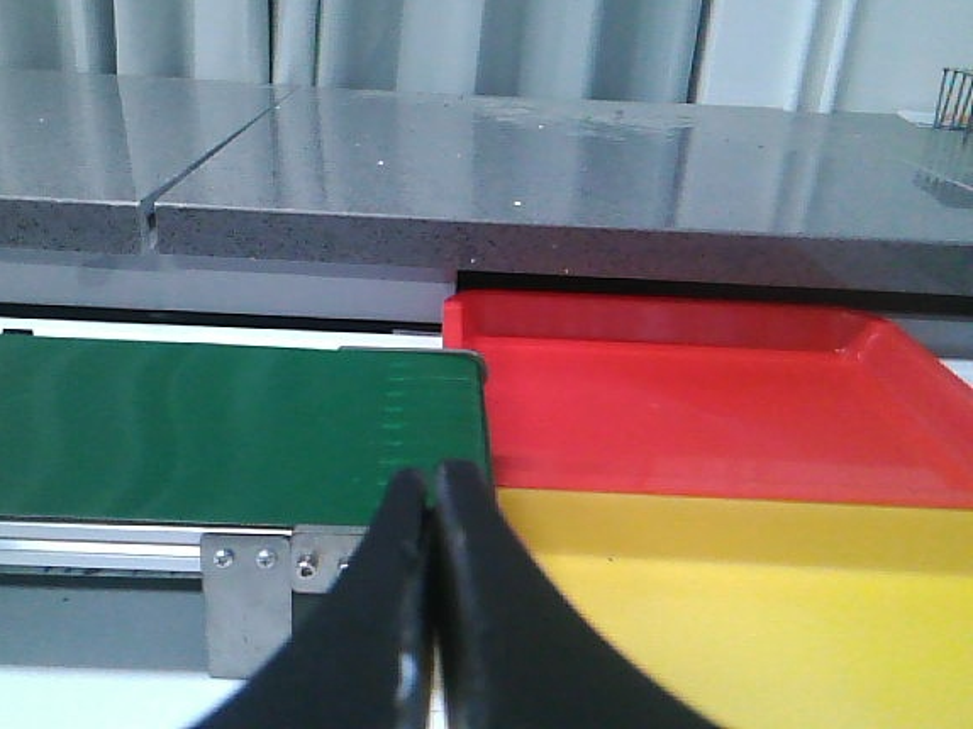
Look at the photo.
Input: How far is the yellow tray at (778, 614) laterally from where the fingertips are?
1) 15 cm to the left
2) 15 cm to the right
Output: 2) 15 cm to the right
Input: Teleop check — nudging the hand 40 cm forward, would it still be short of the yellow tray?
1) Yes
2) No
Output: 2) No
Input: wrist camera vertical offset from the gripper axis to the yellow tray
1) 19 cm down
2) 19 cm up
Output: 1) 19 cm down
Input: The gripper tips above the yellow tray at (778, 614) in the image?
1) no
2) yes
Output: 2) yes
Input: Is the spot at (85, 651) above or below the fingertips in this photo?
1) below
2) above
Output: 1) below
